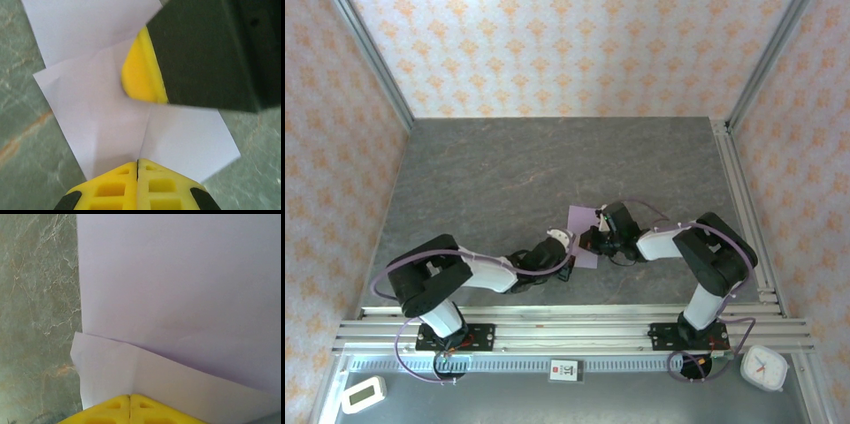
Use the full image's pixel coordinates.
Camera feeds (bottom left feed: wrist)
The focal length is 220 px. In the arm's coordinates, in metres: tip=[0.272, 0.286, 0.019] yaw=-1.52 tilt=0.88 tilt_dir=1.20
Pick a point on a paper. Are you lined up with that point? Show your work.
Paper: pixel (190, 270)
Going straight down, the gripper lands at: (138, 402)
Error right in the picture ≈ 0.025 m
Error up in the picture ≈ 0.055 m
Picture right, in the arm's axes = (cos(yaw), sin(yaw)) = (cos(-1.52), sin(-1.52)) = (0.051, -0.999)
Picture up, in the arm's axes = (-sin(yaw), cos(yaw)) = (0.999, 0.051)
Move = error right · picture right + error up · picture up = 0.025 · (0.051, -0.999) + 0.055 · (0.999, 0.051) = (0.056, -0.022) m
Goal = tip + move = (0.272, 0.286) + (0.056, -0.022) = (0.328, 0.264) m
Distance to move = √(0.056² + (-0.022)²) = 0.060 m
Lined up (within 0.02 m)? 0.060 ≥ 0.02, so no
